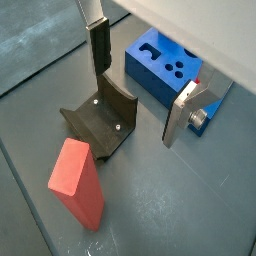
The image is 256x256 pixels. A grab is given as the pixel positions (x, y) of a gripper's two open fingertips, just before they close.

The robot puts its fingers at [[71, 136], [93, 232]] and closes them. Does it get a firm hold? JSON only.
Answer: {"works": true}

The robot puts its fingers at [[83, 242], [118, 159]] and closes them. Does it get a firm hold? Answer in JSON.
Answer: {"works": false, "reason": "slips"}

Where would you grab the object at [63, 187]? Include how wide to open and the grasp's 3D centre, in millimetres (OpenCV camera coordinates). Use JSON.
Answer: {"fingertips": [[42, 179], [112, 185]], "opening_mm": 77, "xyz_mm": [-52, 45, 169]}

